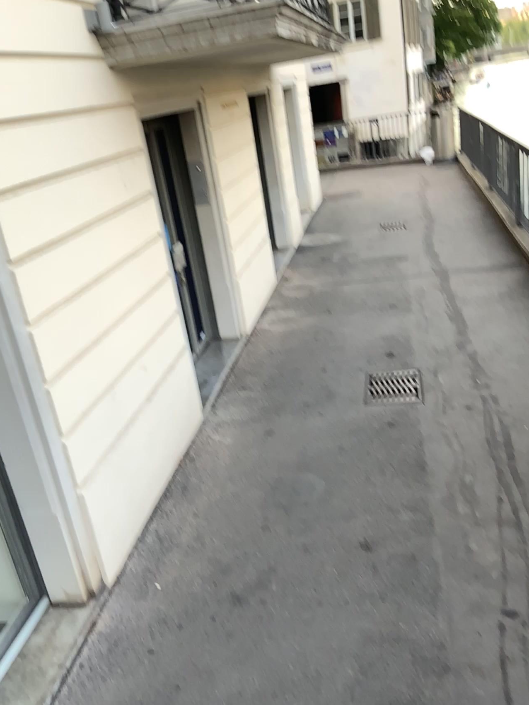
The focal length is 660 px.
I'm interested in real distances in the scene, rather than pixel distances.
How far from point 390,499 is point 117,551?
1487mm

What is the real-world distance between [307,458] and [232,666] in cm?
161

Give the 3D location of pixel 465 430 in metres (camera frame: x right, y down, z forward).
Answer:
(1.27, 0.49, 4.19)

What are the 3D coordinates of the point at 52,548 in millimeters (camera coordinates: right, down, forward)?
(-994, 920, 3139)

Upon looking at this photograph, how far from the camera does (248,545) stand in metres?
3.46

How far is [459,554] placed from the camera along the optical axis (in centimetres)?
316

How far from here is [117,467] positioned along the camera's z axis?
11.6ft

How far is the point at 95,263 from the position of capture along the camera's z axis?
3478 mm

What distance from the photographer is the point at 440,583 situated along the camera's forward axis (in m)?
3.02

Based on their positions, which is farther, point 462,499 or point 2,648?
point 462,499

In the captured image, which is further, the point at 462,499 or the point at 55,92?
the point at 462,499

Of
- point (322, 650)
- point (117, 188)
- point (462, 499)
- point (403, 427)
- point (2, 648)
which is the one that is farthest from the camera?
point (403, 427)

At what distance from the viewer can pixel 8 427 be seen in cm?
289

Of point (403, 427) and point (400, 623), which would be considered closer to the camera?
point (400, 623)

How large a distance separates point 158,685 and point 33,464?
106 cm

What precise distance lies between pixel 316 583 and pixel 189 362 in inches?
86.1

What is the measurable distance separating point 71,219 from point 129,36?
3.92ft

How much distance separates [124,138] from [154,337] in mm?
1215

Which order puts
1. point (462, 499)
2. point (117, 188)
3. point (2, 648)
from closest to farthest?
point (2, 648) < point (462, 499) < point (117, 188)

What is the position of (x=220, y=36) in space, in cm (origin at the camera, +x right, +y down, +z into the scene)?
(-25, -175, 364)

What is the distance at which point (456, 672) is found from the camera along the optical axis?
101 inches

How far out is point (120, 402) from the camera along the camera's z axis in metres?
3.65

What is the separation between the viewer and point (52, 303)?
3045mm
